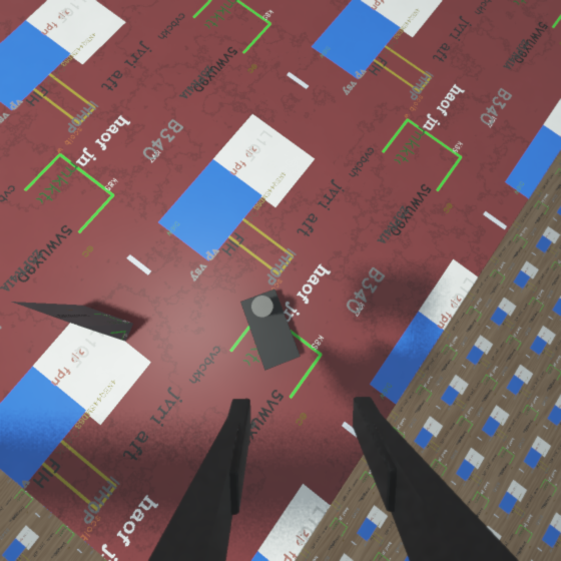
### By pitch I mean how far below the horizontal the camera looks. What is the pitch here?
82°.

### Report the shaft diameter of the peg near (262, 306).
18 mm.

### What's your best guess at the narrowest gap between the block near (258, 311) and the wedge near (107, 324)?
118 mm.

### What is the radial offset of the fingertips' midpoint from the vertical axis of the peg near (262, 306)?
54 mm.

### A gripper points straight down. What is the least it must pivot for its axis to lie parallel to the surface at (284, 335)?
90°.

